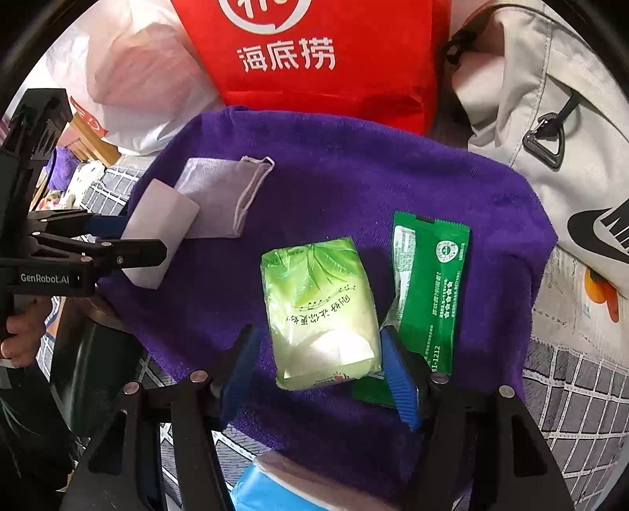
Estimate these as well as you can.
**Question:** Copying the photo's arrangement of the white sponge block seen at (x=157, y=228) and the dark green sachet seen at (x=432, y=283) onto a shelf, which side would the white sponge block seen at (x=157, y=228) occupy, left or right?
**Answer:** Left.

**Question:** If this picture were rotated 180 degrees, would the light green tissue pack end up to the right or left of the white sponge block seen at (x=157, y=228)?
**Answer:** Left.

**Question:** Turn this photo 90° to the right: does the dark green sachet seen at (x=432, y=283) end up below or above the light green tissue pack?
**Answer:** Below.

